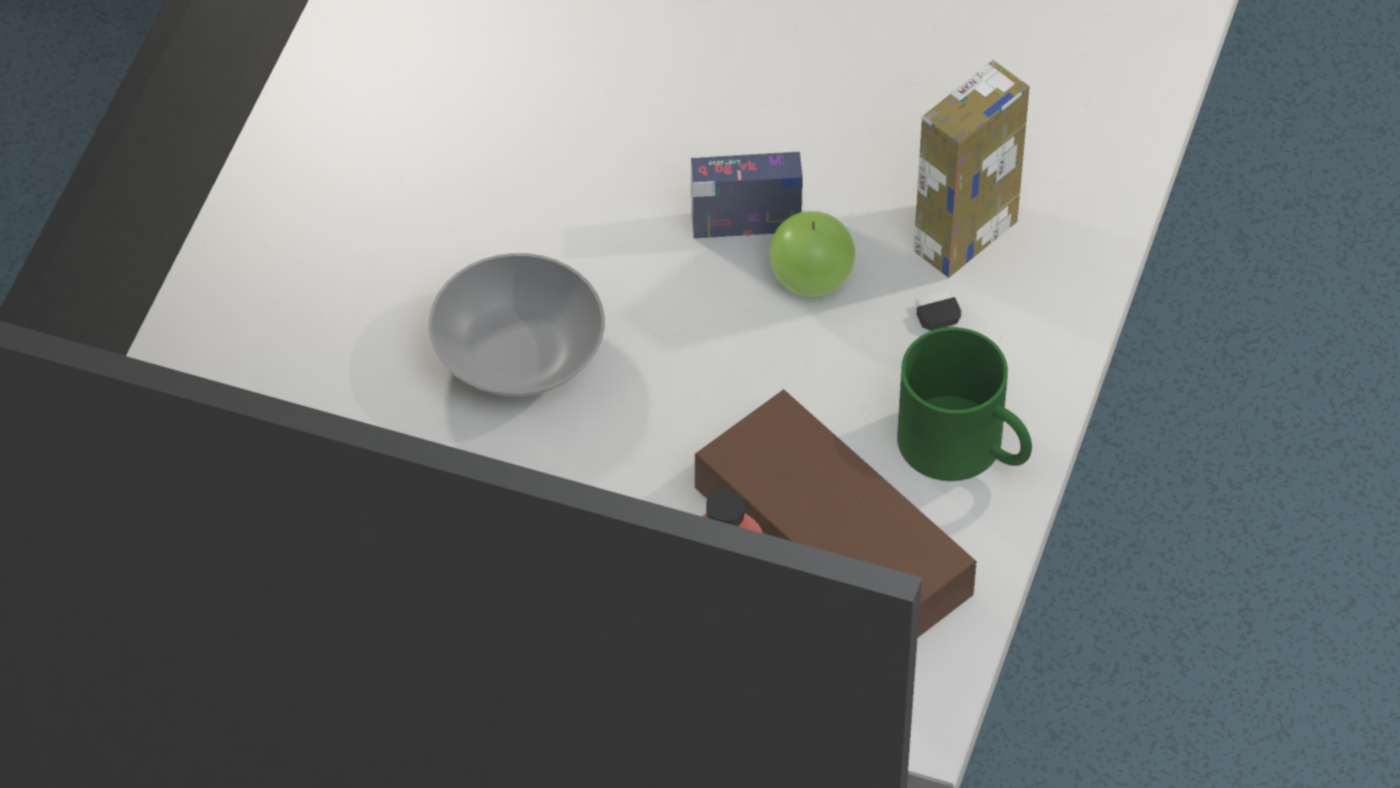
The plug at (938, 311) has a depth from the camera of 3.79 metres.
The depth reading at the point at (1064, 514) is 4.70 metres.
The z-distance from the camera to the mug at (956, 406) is 3.74 metres.
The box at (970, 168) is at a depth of 3.72 metres.
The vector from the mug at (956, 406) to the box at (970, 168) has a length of 0.20 metres.
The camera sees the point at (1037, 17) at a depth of 3.99 metres.
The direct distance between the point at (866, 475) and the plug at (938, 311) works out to 0.21 metres.
